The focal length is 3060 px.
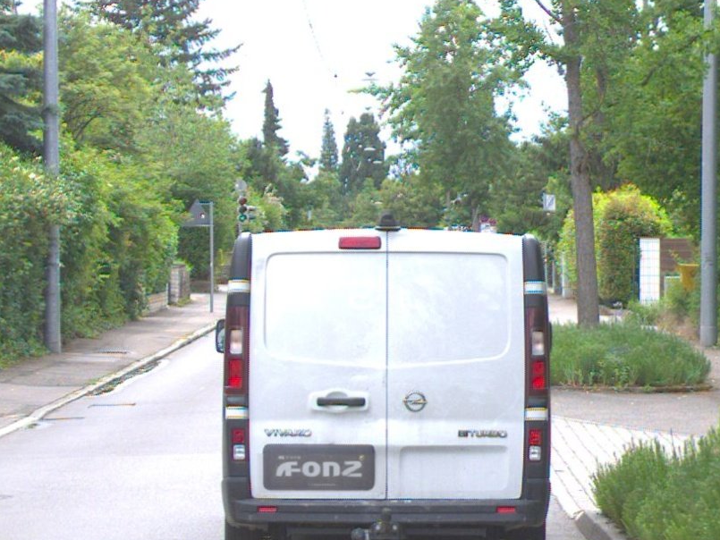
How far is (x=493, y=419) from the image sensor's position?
53.6ft

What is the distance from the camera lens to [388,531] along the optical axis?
640 inches

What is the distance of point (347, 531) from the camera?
16246 mm

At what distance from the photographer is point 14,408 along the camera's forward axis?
122ft

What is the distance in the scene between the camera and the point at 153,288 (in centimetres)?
7127

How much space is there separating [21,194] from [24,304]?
407 centimetres

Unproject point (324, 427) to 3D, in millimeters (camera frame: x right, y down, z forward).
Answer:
(-190, 839, 16360)

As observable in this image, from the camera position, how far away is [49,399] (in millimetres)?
39124

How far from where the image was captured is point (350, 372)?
16.4 metres

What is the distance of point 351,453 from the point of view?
16.3 metres

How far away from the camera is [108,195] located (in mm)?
54669

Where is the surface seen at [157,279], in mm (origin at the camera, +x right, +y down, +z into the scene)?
(-4693, 214, 71288)

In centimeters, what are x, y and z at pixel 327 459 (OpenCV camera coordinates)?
(-17, 101, 1635)
